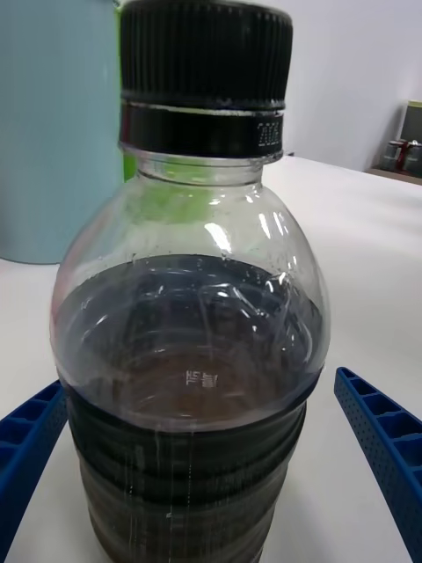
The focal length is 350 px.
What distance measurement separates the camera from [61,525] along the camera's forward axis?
150 millimetres

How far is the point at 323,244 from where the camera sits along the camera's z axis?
424 mm

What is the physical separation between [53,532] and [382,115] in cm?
143.6

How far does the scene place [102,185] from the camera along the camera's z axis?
13.38 inches

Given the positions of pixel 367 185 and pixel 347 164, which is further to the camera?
pixel 347 164

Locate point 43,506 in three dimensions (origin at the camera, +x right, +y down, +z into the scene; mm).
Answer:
(-76, 102, 157)

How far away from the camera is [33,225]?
323 millimetres

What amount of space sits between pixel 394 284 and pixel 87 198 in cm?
31.6

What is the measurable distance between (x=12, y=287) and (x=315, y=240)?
1.110 feet

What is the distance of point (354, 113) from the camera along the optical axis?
104.5 cm

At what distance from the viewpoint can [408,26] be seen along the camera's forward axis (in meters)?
1.038

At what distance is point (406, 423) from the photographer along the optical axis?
0.364 ft

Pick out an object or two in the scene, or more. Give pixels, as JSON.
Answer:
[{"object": "PET bottle", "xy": [197, 352]}]

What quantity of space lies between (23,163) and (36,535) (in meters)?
0.270

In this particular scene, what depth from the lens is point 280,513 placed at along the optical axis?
0.159m

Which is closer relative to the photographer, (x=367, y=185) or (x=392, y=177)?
(x=367, y=185)

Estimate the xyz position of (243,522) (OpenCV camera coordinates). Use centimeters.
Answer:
(0.9, 6.6, 9.4)

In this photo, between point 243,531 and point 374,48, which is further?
point 374,48
